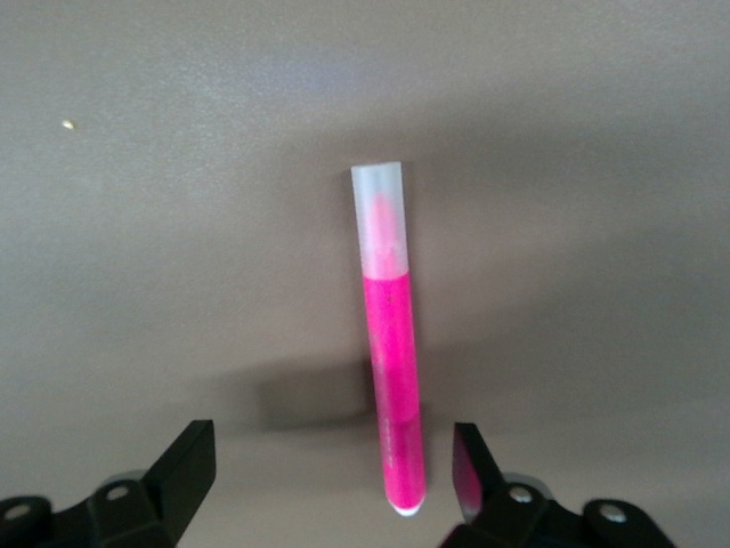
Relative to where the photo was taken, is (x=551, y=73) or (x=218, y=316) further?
(x=218, y=316)

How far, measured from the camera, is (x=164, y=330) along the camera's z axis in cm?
16.2

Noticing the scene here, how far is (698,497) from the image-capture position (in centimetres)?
17.6

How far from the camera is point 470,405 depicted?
16.7cm

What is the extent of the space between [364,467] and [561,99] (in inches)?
5.95

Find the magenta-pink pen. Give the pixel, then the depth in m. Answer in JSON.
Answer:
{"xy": [390, 355], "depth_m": 0.149}

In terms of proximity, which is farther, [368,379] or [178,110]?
[368,379]

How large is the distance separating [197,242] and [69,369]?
7.6 cm

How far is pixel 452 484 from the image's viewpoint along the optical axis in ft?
0.586

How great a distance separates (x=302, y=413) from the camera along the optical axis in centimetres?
17.1

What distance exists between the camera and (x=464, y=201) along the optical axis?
5.70 inches

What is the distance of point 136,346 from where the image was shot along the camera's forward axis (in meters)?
0.165

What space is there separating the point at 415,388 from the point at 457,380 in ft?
0.059

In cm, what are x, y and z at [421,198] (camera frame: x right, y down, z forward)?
(1.8, -2.5, 14.5)

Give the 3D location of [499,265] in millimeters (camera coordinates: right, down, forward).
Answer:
(45, -4, 151)

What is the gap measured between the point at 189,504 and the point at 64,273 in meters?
0.093

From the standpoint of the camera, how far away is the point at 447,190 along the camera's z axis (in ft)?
0.472
